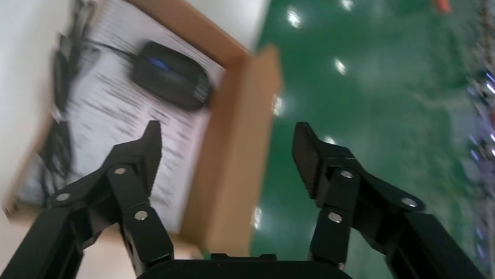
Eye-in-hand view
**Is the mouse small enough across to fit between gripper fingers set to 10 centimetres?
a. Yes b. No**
a

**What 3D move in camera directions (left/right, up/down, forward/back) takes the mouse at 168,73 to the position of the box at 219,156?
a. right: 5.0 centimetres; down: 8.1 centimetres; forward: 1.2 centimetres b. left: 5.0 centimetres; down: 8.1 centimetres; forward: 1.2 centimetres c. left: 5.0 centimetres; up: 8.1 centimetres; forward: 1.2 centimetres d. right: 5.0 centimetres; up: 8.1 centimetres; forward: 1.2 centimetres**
a

